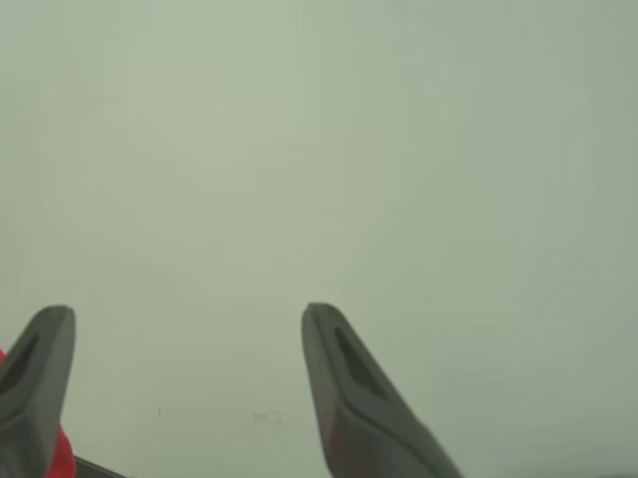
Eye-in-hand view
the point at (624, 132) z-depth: 0.451 metres
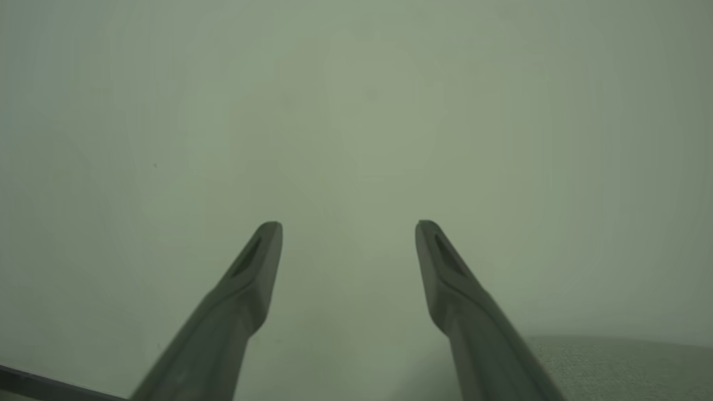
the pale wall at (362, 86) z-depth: 0.320 metres
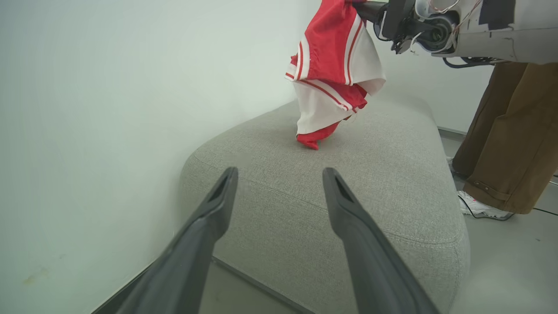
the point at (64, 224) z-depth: 0.321 metres
